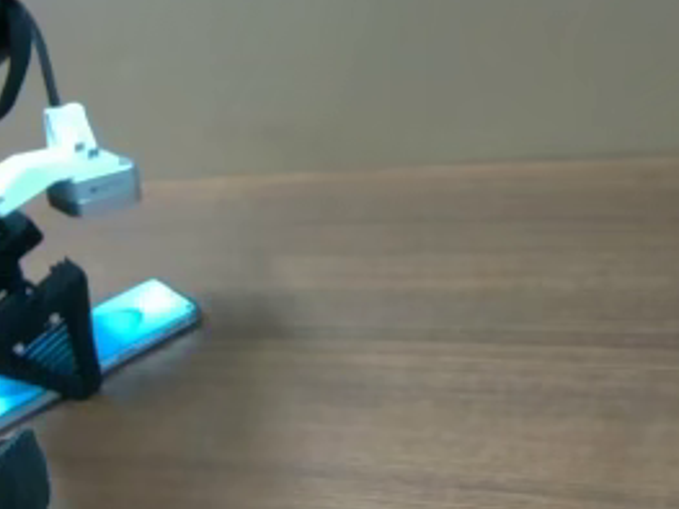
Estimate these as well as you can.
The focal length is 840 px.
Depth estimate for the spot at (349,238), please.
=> Approximately 58.1cm.
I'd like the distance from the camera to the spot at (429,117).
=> Around 64.0cm.
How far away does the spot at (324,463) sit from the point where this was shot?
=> 39.4cm or so.
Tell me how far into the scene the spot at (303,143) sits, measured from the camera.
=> Its depth is about 69.0cm.
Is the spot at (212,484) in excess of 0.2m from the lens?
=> Yep.
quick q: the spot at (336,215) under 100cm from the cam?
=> Yep.
